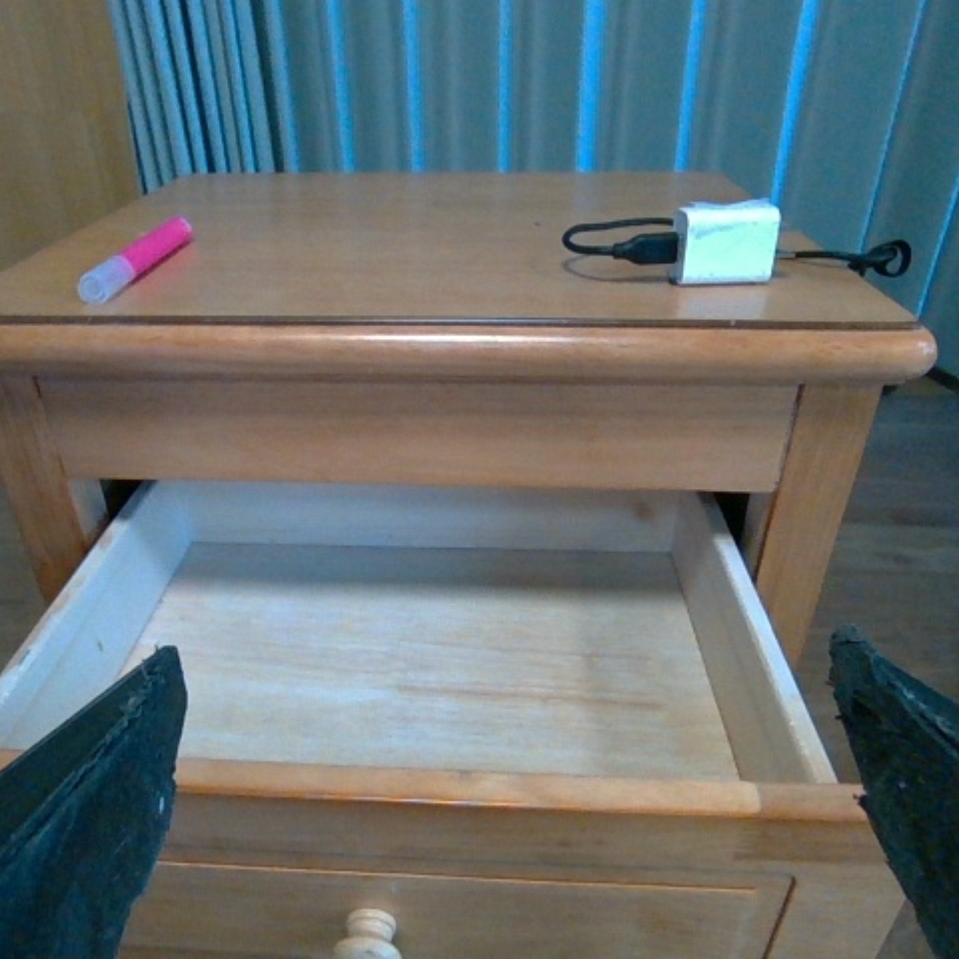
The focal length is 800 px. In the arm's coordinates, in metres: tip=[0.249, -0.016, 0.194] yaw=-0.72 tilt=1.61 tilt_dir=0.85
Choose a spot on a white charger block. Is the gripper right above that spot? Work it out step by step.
White charger block: at (726, 240)
Spot straight below the gripper: below the picture
Error right in the picture ≈ 0.132 m
Error up in the picture ≈ 0.319 m
Picture right, in the arm's axes = (cos(yaw), sin(yaw)) = (cos(-0.72), sin(-0.72)) = (0.752, -0.659)
Picture up, in the arm's axes = (-sin(yaw), cos(yaw)) = (0.659, 0.752)
Move = error right * picture right + error up * picture up = 0.132 * (0.752, -0.659) + 0.319 * (0.659, 0.752) = (0.309, 0.153) m
Goal = tip + move = (0.249, -0.016) + (0.309, 0.153) = (0.558, 0.137) m
Length of the move = sqrt(0.309^2 + 0.153^2) = 0.345 m
Lined up (within 0.02 m)? 0.345 >= 0.02, so no
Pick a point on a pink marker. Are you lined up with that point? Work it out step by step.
Pink marker: at (134, 262)
Spot straight below the gripper: below the picture
Error right in the picture ≈ -0.171 m
Error up in the picture ≈ 0.353 m
Picture right, in the arm's axes = (cos(yaw), sin(yaw)) = (cos(-0.72), sin(-0.72)) = (0.752, -0.659)
Picture up, in the arm's axes = (-sin(yaw), cos(yaw)) = (0.659, 0.752)
Move = error right * picture right + error up * picture up = -0.171 * (0.752, -0.659) + 0.353 * (0.659, 0.752) = (0.104, 0.378) m
Goal = tip + move = (0.249, -0.016) + (0.104, 0.378) = (0.353, 0.362) m
Length of the move = sqrt(0.104^2 + 0.378^2) = 0.392 m
Lined up (within 0.02 m)? 0.392 >= 0.02, so no
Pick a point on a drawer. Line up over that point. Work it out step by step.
Drawer: at (394, 662)
Spot straight below the gripper: below the picture
Error right in the picture ≈ -0.040 m
Error up in the picture ≈ 0.276 m
Picture right, in the arm's axes = (cos(yaw), sin(yaw)) = (cos(-0.72), sin(-0.72)) = (0.752, -0.659)
Picture up, in the arm's axes = (-sin(yaw), cos(yaw)) = (0.659, 0.752)
Move = error right * picture right + error up * picture up = -0.040 * (0.752, -0.659) + 0.276 * (0.659, 0.752) = (0.152, 0.234) m
Goal = tip + move = (0.249, -0.016) + (0.152, 0.234) = (0.401, 0.218) m
Length of the move = sqrt(0.152^2 + 0.234^2) = 0.279 m
Lined up before the move (within 0.02 m)? 0.279 >= 0.02, so no
